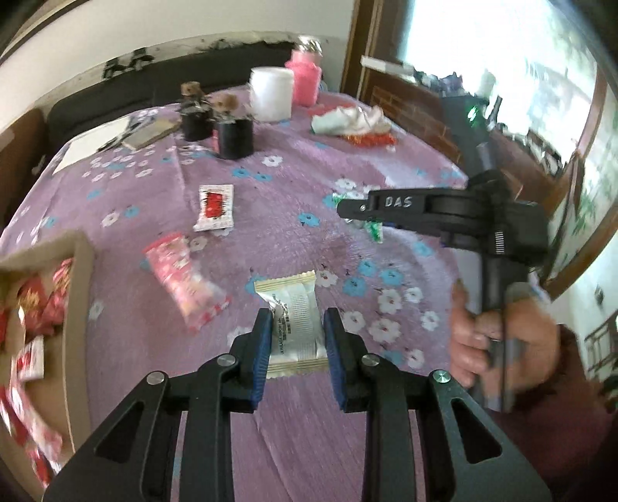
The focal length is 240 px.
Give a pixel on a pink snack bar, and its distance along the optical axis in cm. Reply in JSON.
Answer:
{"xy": [181, 274], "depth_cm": 17.5}

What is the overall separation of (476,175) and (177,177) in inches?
12.52

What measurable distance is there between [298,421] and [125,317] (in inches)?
6.32

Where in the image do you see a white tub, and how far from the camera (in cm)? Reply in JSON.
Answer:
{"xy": [270, 93], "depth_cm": 36.9}

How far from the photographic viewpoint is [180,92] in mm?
1014

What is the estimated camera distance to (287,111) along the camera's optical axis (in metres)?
0.416

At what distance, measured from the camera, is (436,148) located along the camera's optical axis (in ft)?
2.735

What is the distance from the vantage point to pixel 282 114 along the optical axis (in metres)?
0.414

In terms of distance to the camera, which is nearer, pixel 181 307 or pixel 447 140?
pixel 181 307

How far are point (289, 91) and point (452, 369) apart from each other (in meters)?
0.486

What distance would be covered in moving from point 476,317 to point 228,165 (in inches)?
12.66

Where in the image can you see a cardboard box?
[75, 294]

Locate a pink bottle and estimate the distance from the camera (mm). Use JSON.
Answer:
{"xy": [305, 77], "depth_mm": 435}

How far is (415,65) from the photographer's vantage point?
0.954 metres

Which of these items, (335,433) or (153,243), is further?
(153,243)

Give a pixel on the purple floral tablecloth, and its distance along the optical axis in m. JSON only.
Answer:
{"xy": [309, 174], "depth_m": 0.300}

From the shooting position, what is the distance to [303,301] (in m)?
0.134

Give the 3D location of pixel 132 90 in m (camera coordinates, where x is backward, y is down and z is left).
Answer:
(-0.872, -0.932, 0.948)

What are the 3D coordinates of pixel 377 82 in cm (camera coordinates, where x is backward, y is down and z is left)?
(-104.7, -97.3, -45.7)

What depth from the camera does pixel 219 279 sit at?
0.642ft

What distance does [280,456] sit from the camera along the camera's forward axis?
113 mm

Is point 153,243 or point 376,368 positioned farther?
point 153,243
